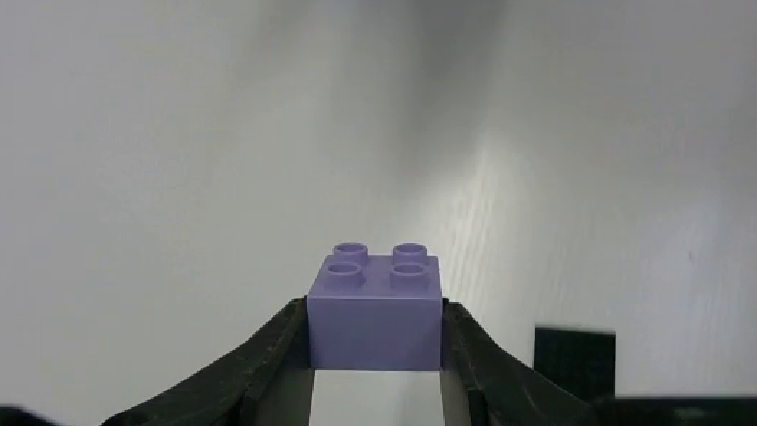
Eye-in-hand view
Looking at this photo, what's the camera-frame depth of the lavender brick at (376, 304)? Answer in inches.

Approximately 5.0 in.

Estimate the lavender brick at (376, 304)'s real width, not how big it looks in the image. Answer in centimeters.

Approximately 3.1 cm.

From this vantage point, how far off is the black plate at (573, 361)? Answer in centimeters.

Approximately 33.4 cm.

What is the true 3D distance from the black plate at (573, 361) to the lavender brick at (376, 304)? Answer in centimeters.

Approximately 24.0 cm.

